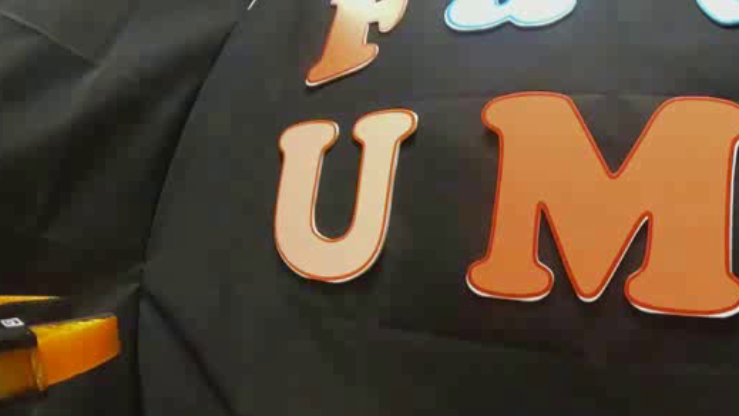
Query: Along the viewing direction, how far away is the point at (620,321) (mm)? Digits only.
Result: 421
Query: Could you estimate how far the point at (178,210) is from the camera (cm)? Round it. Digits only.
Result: 88
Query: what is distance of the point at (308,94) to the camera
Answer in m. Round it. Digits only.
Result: 0.83
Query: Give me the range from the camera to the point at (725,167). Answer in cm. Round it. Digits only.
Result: 39
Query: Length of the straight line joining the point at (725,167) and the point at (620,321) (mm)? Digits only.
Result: 235
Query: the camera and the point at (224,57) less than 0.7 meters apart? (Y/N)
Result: N.
